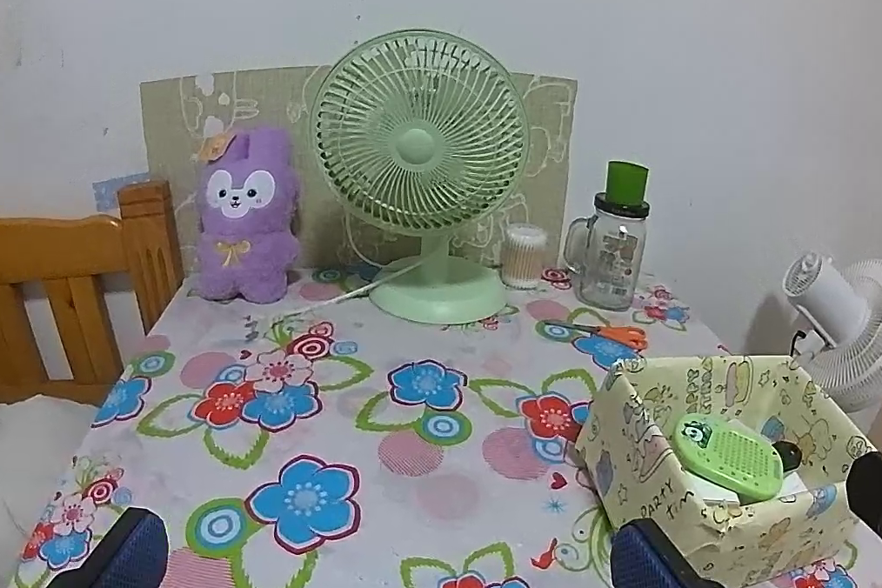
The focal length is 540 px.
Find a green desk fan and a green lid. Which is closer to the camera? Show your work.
Green desk fan: at (420, 170), depth ≈ 48.1 cm
Green lid: at (627, 183), depth ≈ 57.1 cm
Comparison: 48.1 < 57.1
Answer: green desk fan
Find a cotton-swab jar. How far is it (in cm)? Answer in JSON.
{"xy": [524, 256], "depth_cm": 67.9}
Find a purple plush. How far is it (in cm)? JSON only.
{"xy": [245, 213], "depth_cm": 61.3}
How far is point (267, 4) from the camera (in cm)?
56.0
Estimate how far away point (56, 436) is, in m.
0.52
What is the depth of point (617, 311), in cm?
64.8
